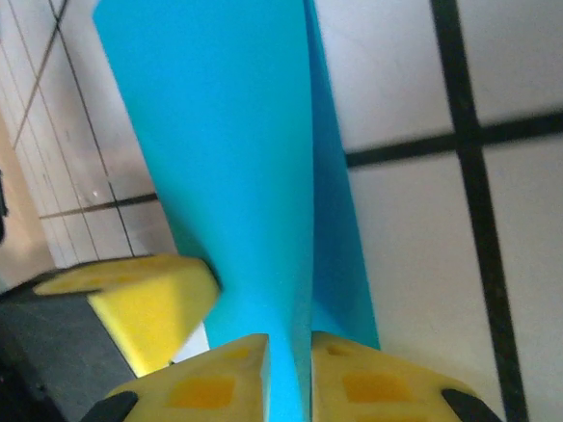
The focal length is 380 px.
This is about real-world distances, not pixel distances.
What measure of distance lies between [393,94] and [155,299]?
9.8 centimetres

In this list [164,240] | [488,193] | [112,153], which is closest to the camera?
[488,193]

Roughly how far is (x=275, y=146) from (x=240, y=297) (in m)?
0.061

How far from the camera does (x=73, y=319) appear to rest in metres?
0.117

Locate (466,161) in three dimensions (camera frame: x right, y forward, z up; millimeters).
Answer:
(29, 60, 8)

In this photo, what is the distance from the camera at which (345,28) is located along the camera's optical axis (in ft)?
0.229

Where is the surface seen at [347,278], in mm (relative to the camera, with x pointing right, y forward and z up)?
(15, 87, -16)

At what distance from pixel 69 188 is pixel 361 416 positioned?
314 mm

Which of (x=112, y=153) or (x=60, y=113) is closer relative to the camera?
(x=112, y=153)

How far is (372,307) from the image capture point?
0.280ft

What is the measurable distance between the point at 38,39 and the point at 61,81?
0.042 metres

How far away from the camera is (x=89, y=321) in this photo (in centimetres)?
11.6

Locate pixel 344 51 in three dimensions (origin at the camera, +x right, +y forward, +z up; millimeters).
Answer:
(12, 72, 30)

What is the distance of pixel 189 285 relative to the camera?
0.134m

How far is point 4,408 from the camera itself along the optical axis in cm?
12.8

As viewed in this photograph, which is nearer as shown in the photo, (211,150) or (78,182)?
(211,150)

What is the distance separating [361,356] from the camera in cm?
7.6

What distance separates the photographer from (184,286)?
13.2 cm

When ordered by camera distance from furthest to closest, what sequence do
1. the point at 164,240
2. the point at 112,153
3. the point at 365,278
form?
the point at 112,153, the point at 164,240, the point at 365,278

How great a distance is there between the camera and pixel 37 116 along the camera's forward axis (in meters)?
0.321

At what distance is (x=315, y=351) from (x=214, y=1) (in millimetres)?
85

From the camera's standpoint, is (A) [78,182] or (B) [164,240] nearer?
(B) [164,240]
